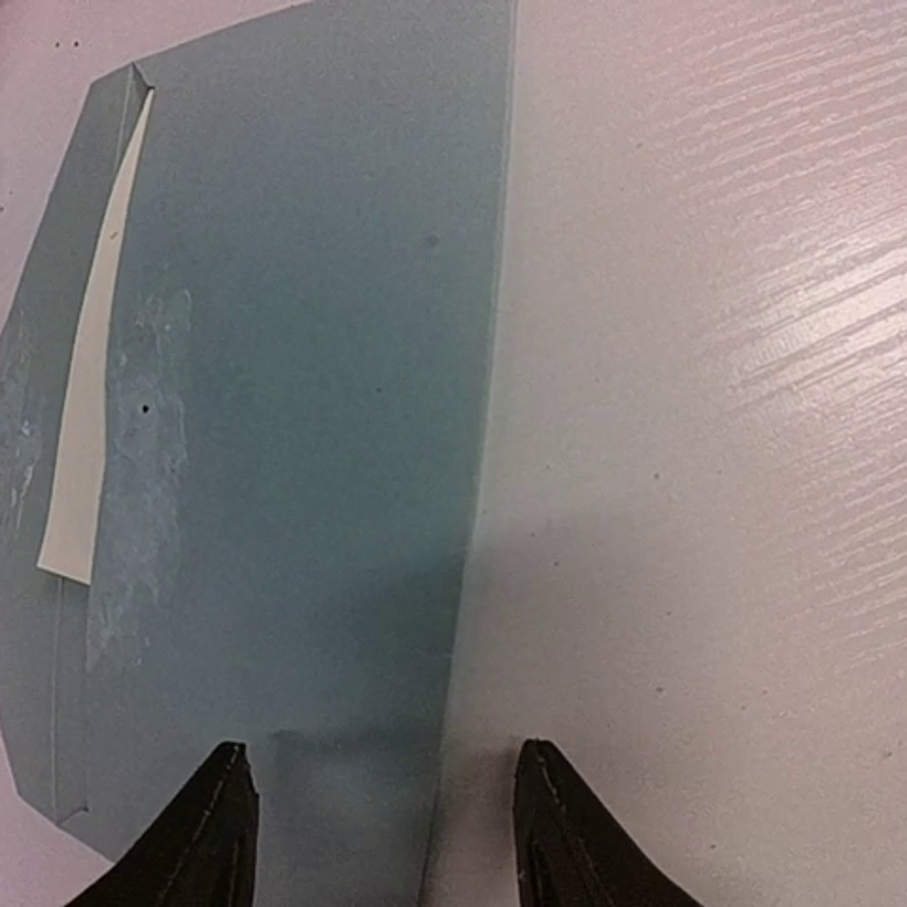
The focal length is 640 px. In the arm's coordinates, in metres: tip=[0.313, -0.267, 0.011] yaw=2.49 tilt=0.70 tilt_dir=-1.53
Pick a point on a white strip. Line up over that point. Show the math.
White strip: at (99, 359)
Going straight down, the gripper lands at: (417, 754)
Gap right in the image ≈ -0.086 m
Gap up in the image ≈ 0.078 m
Image right, in the arm's axes = (cos(yaw), sin(yaw)) = (cos(2.49), sin(2.49)) = (-0.795, 0.606)
Image up, in the arm's axes = (-sin(yaw), cos(yaw)) = (-0.606, -0.795)
Move = gap right · image right + gap up · image up = -0.086 · (-0.795, 0.606) + 0.078 · (-0.606, -0.795) = (0.021, -0.114) m
Goal = tip + move = (0.313, -0.267) + (0.021, -0.114) = (0.334, -0.381) m
Distance to move = √(0.021² + (-0.114)²) = 0.116 m
Lined up before the move (within 0.02 m)? 0.116 ≥ 0.02, so no
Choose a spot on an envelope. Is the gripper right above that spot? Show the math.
Envelope: at (297, 378)
Going straight down, the gripper lands at: (417, 754)
Gap right in the image ≈ -0.023 m
Gap up in the image ≈ 0.066 m
Image right, in the arm's axes = (cos(yaw), sin(yaw)) = (cos(2.49), sin(2.49)) = (-0.795, 0.606)
Image up, in the arm's axes = (-sin(yaw), cos(yaw)) = (-0.606, -0.795)
Move = gap right · image right + gap up · image up = -0.023 · (-0.795, 0.606) + 0.066 · (-0.606, -0.795) = (-0.022, -0.066) m
Goal = tip + move = (0.313, -0.267) + (-0.022, -0.066) = (0.291, -0.333) m
Distance to move = √((-0.022)² + (-0.066)²) = 0.070 m
Lined up (within 0.02 m)? 0.070 ≥ 0.02, so no
